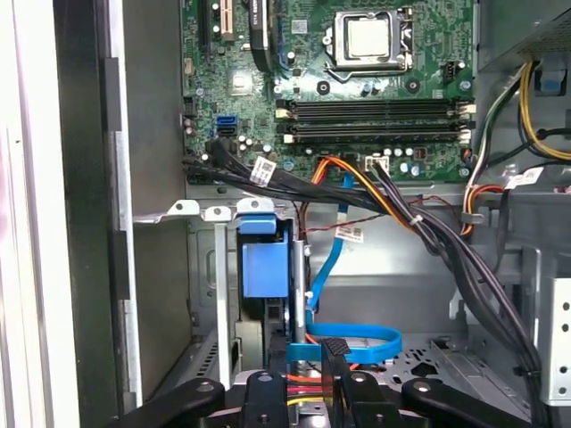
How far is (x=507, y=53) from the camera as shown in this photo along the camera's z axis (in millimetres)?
267

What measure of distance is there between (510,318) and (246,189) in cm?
18.5

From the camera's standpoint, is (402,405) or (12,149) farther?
(12,149)

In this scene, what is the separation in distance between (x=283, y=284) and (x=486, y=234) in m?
0.180

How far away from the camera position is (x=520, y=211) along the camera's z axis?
0.234 meters

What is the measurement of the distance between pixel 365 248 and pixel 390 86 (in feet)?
0.468

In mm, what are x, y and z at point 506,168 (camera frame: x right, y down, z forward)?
(195, -45, 307)

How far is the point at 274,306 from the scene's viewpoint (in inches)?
6.94

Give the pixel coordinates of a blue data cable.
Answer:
[374, 332]

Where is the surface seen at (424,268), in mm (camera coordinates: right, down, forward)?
(130, 46, 326)

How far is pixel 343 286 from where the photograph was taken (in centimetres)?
33.0

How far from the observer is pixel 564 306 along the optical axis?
0.160m

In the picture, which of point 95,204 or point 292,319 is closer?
point 95,204

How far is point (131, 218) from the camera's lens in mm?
160

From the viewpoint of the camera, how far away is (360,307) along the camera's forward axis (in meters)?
0.330

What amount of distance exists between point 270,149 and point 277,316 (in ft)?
0.537

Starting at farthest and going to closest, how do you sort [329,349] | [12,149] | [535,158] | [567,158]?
[12,149] → [535,158] → [567,158] → [329,349]

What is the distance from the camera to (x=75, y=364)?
158 mm
